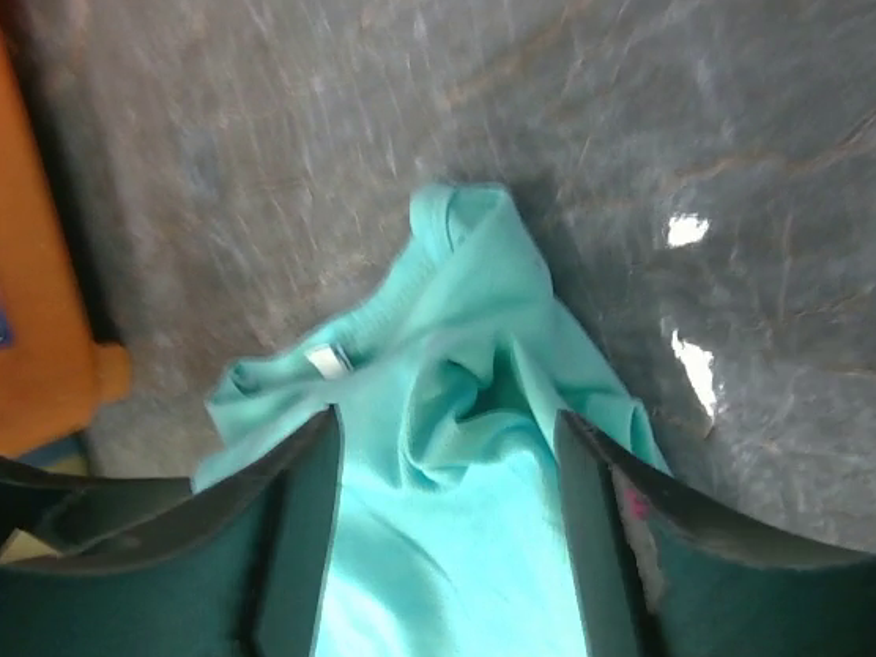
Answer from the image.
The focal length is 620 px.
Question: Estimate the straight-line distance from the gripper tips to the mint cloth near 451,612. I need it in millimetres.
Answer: 94 mm

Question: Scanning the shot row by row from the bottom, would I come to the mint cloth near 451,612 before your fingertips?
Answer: yes

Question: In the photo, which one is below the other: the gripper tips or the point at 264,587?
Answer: the point at 264,587

